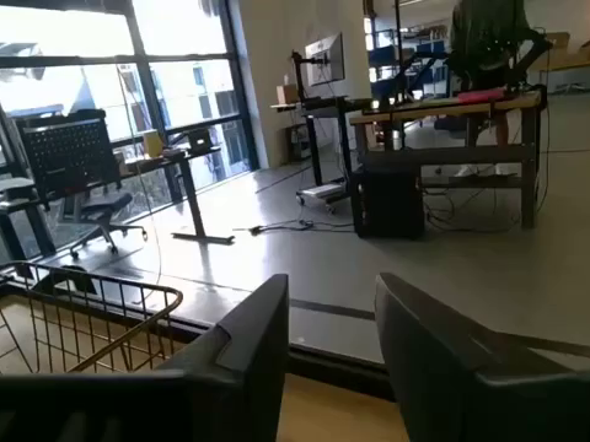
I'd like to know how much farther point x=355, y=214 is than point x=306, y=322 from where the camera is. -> Approx. 1.13 m.
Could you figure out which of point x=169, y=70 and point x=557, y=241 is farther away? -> Point x=169, y=70.
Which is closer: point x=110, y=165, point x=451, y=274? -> Point x=451, y=274.
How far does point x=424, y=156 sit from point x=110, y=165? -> Approx. 2.03 m.
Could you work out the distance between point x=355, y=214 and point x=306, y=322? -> Approx. 1.31 m.
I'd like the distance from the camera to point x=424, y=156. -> Approx. 2.65 m.
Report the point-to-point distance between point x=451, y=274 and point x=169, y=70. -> Approx. 3.47 m.
